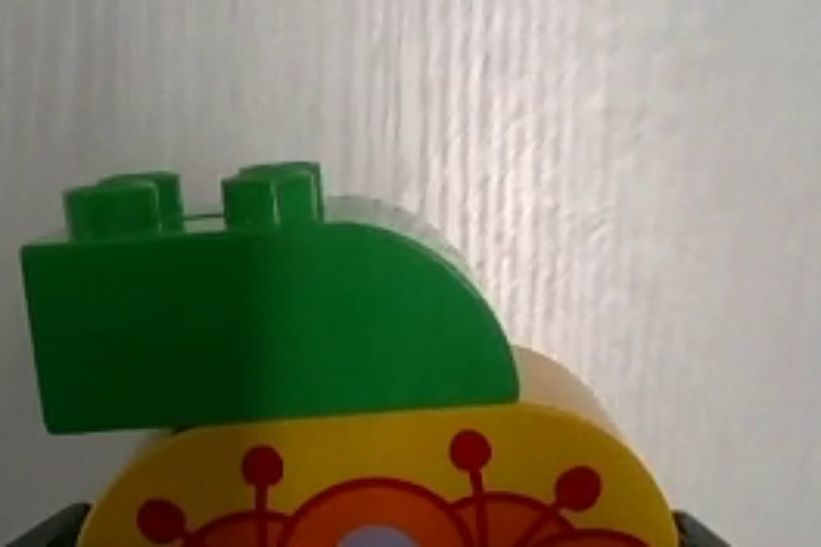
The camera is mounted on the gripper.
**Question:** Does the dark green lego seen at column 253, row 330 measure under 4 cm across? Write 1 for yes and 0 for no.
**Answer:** 1

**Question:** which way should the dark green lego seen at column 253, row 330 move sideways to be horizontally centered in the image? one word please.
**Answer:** Right.

